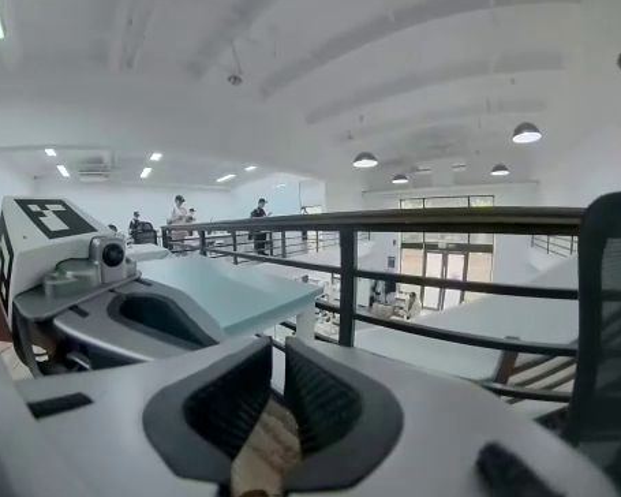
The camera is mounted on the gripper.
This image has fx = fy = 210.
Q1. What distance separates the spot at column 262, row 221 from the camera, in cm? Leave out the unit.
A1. 108.3

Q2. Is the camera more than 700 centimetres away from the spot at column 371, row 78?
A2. Nope

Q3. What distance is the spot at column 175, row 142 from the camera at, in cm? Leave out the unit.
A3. 260.2

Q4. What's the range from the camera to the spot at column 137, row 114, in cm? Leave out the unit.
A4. 199.1

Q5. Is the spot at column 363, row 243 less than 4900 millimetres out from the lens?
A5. Nope

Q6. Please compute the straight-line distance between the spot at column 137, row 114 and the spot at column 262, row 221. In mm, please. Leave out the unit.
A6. 3047

